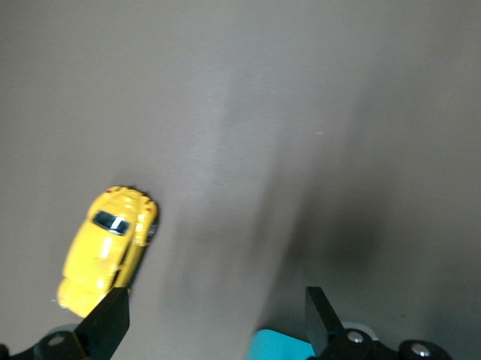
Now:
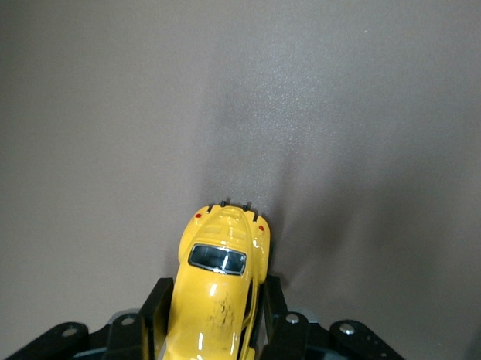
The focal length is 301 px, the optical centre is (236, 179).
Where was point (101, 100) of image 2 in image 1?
[28, 111]
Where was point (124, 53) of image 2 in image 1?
[45, 77]
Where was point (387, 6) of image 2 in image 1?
[221, 55]
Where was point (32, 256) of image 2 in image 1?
out of view
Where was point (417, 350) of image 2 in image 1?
[245, 279]
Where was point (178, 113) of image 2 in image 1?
[85, 122]
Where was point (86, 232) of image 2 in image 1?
[19, 209]
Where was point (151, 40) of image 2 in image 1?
[65, 69]
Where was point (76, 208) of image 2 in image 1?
[10, 191]
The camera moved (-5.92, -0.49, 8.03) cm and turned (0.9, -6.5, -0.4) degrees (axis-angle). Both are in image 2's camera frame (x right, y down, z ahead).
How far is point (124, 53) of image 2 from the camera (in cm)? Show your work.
Match in image 1: (45, 77)
Lens distortion: small
Corrected for the turn = (45, 77) rotated by (-0.9, 6.5, 0.4) degrees = (91, 87)
Parallax in y = 87 - 53 = 34 px
Pixels from centre = 87 - 179 = -92 px
Depth = (focal length × move down - pixels from centre × move ahead) / parallax = (301 × (-0.49) - (-92) × 8.03) / 34 = (-147.49 - (-738.76)) / 34 = 591.27 / 34 = 17.4 cm
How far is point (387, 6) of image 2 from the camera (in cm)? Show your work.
Match in image 1: (221, 55)
Lens distortion: small
Corrected for the turn = (221, 55) rotated by (-0.9, 6.5, 0.4) degrees = (256, 60)
Parallax in x = 256 - 387 = -131 px
Pixels from centre = 256 - 236 = 20 px
Depth = (focal length × move right - pixels from centre × move ahead) / parallax = (301 × (-5.92) - 20 × 8.03) / (-131) = (-1781.92 - 160.6) / (-131) = -1942.52 / (-131) = 14.8 cm
